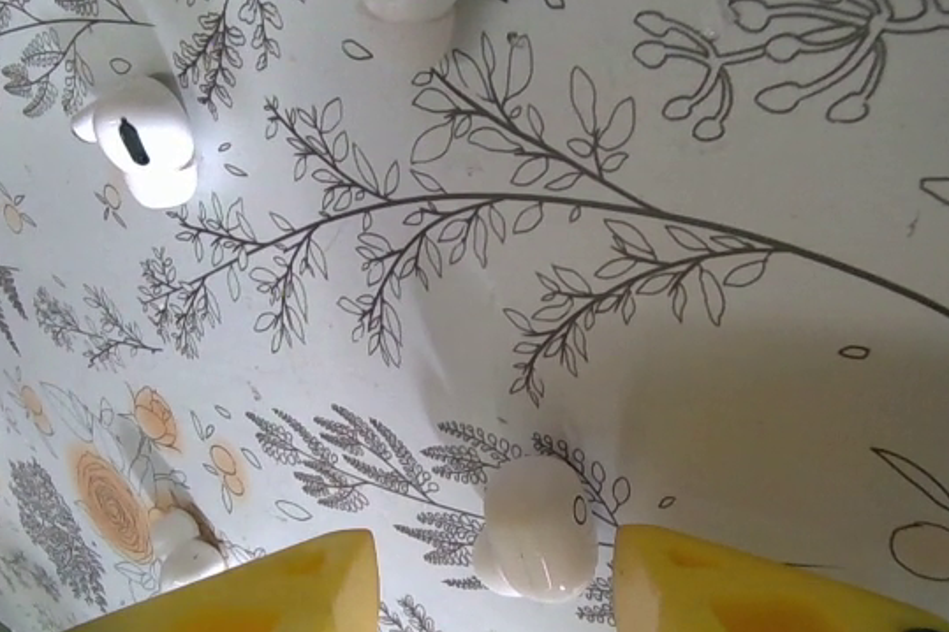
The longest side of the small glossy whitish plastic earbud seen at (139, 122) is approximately 2 cm.
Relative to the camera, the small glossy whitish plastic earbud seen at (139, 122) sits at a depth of 11 cm.
